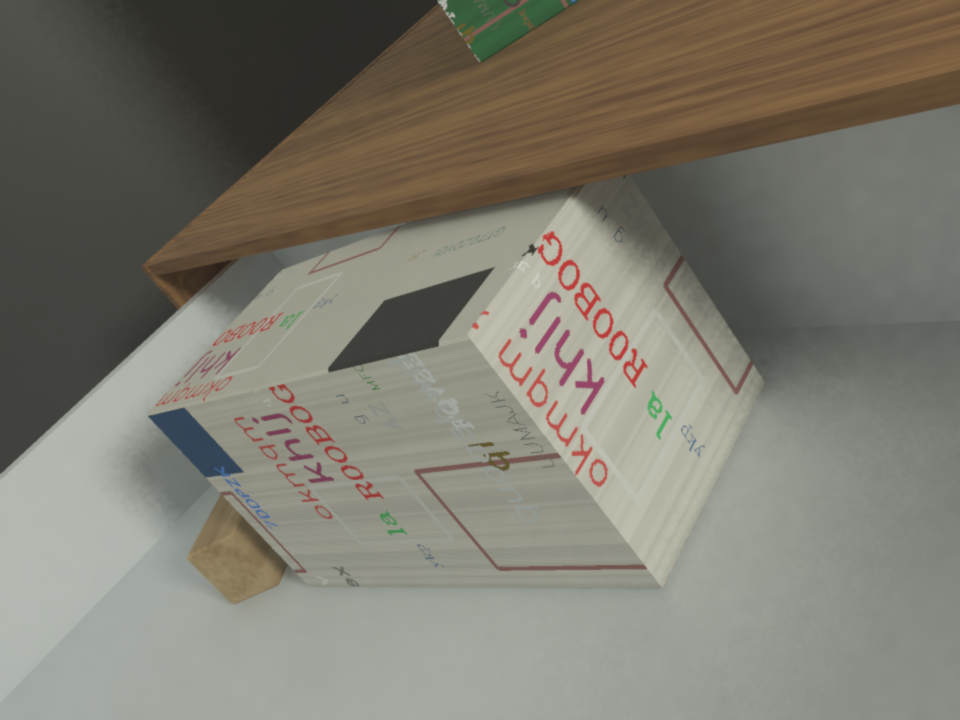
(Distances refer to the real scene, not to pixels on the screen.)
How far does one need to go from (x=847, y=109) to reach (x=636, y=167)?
0.049 meters

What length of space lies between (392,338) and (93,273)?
0.466 metres

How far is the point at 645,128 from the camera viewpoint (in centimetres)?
21.2

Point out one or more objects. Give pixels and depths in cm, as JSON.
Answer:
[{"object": "box", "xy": [475, 400], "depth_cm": 22.0}]

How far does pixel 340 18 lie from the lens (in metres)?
0.651

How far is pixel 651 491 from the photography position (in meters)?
0.235

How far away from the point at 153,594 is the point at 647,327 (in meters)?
0.234

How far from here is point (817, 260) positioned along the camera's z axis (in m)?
0.259

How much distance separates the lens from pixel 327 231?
31.7 cm

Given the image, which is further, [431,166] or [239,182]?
[239,182]

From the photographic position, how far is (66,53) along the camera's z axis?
61.4 cm

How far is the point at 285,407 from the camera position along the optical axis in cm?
26.0

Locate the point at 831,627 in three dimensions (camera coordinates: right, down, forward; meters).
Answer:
(0.062, 0.047, 0.198)

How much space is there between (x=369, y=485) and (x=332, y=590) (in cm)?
6.6

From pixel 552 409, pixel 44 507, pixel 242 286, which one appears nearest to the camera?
pixel 552 409

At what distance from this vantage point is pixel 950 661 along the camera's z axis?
0.585 feet

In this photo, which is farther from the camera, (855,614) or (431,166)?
(431,166)

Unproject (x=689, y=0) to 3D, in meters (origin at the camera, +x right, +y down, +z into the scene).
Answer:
(0.049, -0.084, 0.264)
